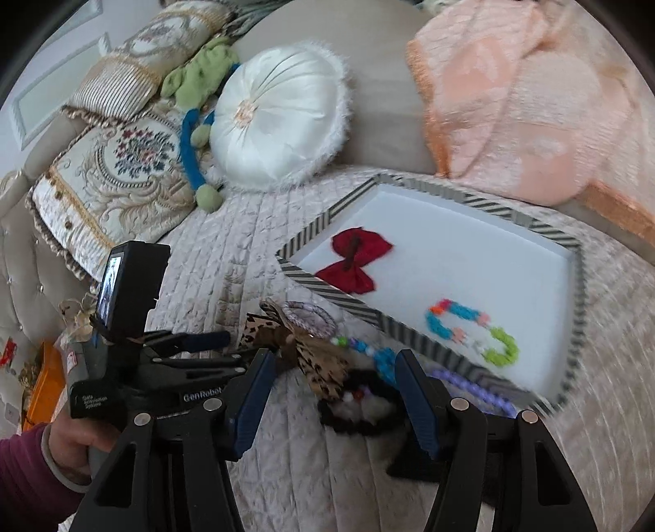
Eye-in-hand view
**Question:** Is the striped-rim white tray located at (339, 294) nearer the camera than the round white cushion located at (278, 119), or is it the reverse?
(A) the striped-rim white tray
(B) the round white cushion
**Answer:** A

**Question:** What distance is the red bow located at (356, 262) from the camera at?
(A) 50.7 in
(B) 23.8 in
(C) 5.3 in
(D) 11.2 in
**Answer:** D

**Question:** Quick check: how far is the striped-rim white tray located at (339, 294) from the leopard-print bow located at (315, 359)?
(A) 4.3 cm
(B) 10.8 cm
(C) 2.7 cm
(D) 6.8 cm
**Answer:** D

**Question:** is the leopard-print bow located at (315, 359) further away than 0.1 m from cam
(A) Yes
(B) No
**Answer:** A

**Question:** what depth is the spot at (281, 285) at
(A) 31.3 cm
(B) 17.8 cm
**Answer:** A

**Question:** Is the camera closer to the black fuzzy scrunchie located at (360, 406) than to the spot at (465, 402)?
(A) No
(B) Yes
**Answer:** A

